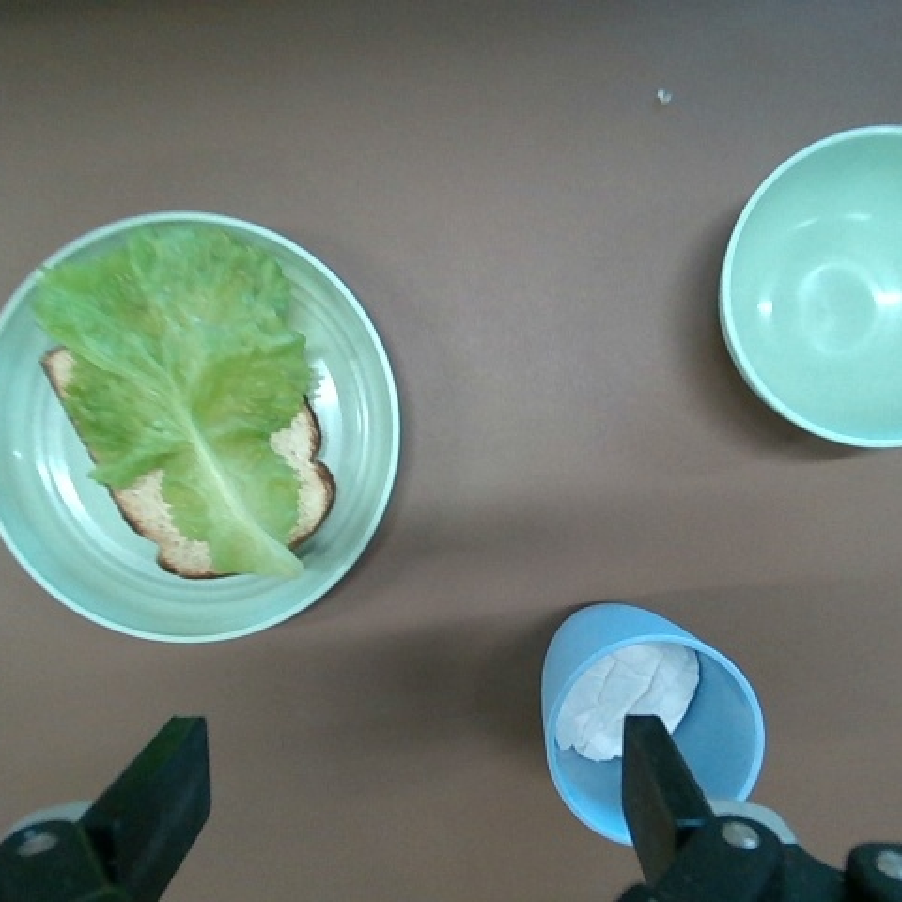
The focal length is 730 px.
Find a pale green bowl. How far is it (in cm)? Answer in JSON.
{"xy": [884, 286], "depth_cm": 34.4}
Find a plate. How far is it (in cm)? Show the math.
Position in the image: (62, 527)
Edges: (185, 213), (185, 641)
Size in the image = 641 − 213 = 428 px
Physical size ≈ 19.9 cm
Depth = focal length × physical size / size in the image = 730 × 19.9 / 428 = 33.9 cm
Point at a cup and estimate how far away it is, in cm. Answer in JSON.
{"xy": [722, 731], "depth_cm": 29.1}
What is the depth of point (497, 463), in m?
0.361
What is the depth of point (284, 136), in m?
0.358
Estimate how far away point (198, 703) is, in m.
0.365
